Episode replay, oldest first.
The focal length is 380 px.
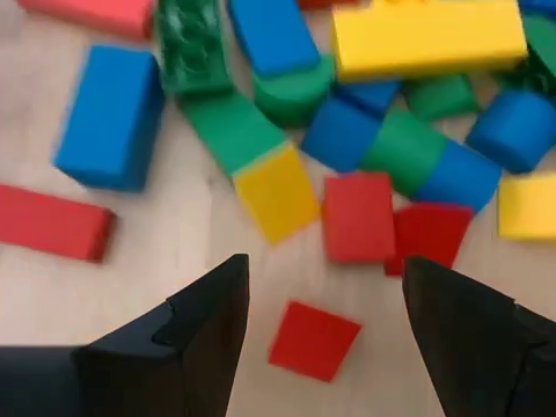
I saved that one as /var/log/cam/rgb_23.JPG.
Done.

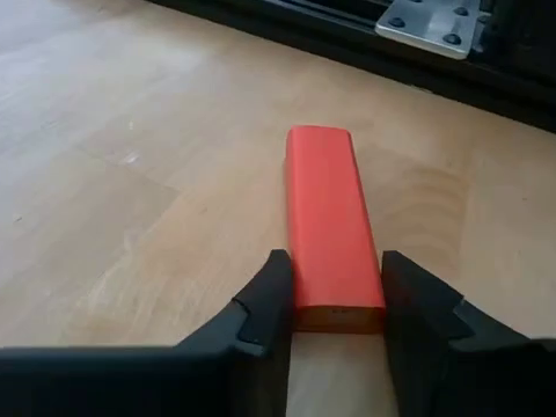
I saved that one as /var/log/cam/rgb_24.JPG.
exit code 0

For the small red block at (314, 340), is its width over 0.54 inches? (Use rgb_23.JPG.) yes
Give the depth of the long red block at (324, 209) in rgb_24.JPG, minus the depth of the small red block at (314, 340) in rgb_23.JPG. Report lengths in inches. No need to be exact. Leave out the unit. -2
